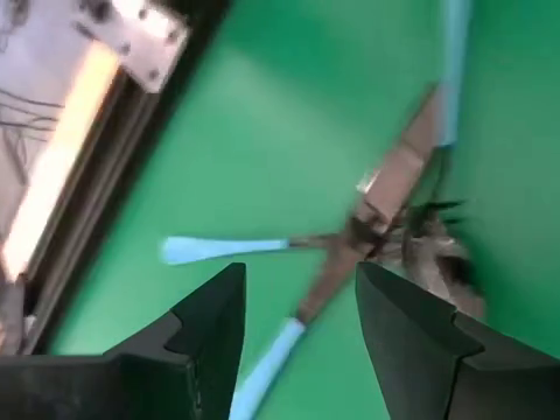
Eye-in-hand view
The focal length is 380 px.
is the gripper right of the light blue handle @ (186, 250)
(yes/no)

yes

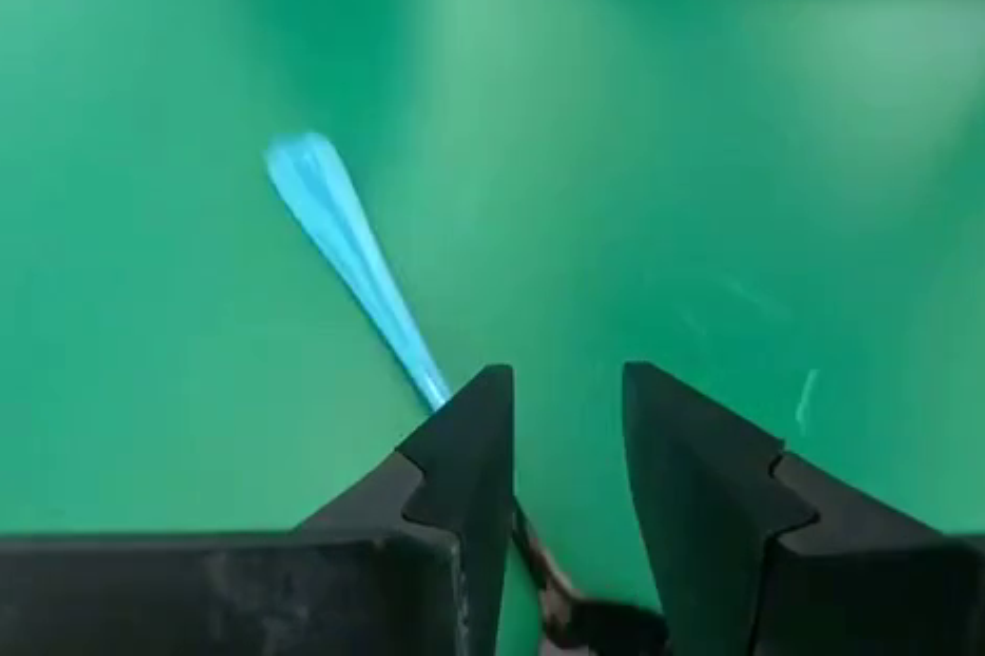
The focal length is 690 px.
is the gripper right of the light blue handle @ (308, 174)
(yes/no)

yes

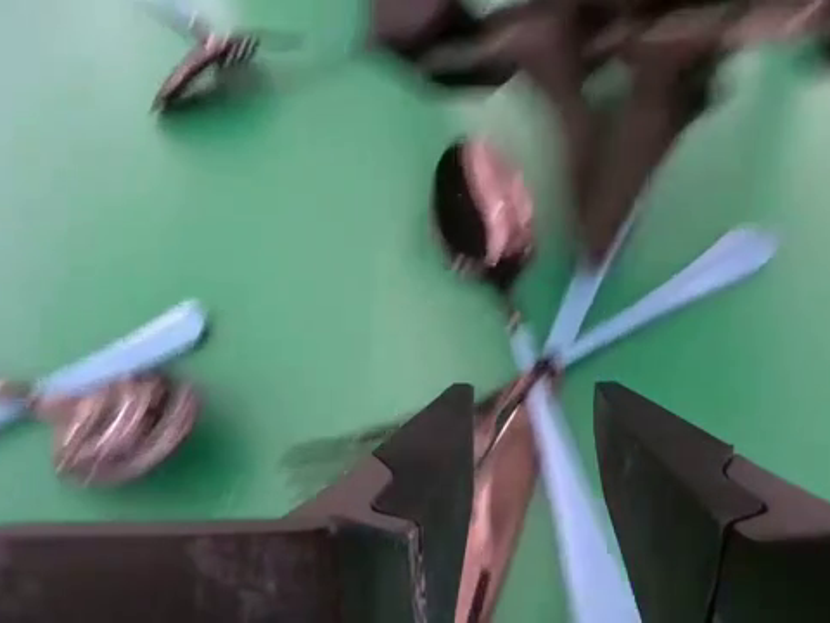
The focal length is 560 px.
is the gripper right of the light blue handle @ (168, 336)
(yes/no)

yes

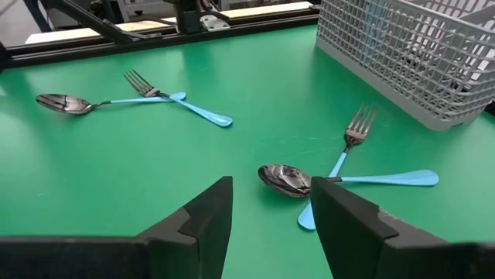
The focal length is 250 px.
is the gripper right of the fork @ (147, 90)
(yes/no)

yes

